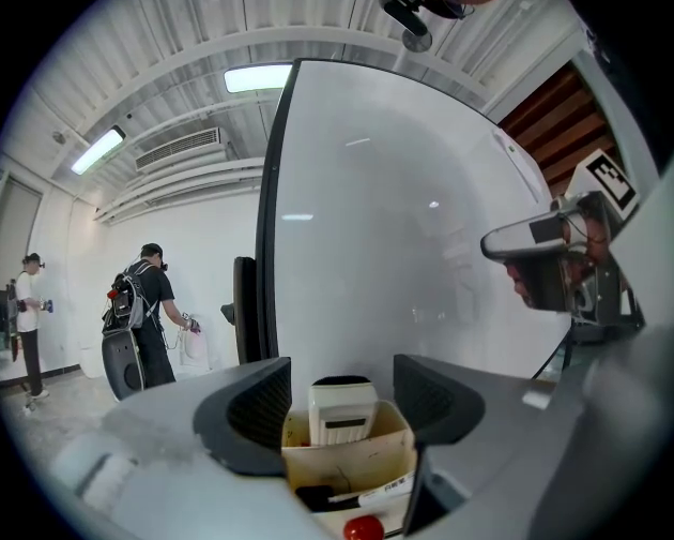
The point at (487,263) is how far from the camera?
224 mm from the camera.

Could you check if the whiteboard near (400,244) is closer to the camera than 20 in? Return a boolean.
true

